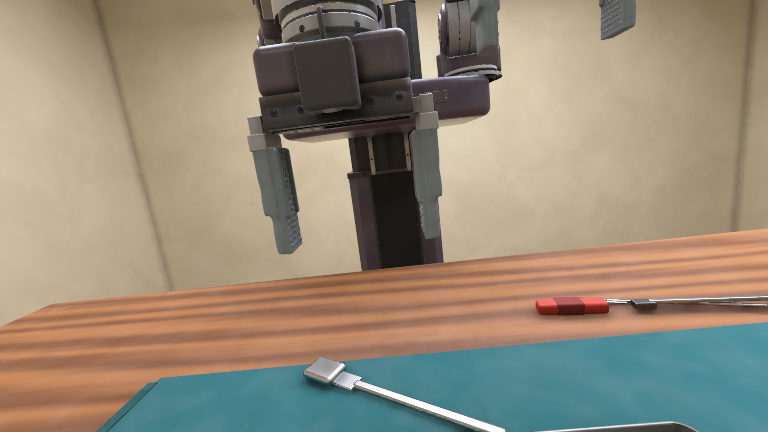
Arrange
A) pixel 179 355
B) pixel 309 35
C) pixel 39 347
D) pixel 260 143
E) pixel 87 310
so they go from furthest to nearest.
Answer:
pixel 87 310, pixel 39 347, pixel 179 355, pixel 260 143, pixel 309 35

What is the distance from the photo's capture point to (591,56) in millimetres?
1961

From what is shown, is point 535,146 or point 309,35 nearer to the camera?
point 309,35

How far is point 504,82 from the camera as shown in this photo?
6.572ft

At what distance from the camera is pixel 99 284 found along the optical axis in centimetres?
180.3

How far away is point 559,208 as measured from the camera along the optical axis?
2144mm

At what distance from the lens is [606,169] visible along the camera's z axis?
208.7cm

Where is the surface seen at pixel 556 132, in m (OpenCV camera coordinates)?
(1.097, -0.531, 2.052)

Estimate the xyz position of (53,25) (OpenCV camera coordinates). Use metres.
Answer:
(-1.753, -1.010, 1.710)

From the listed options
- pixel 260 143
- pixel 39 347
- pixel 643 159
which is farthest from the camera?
pixel 643 159

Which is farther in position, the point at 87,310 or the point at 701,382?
the point at 87,310

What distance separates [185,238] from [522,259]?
2353 millimetres

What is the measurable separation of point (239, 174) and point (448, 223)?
1442 mm

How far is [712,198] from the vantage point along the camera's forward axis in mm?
2105

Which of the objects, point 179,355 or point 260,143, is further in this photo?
point 179,355

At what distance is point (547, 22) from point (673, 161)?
120.0 centimetres

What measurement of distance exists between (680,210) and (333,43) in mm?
2783

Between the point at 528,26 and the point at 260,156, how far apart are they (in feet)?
7.398

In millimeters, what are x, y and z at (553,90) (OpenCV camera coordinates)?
(1053, -780, 2004)

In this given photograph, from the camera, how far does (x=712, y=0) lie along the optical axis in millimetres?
1887

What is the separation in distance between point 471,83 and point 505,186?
163.1cm

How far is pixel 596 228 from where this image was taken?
2.163 metres

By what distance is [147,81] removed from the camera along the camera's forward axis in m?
2.059
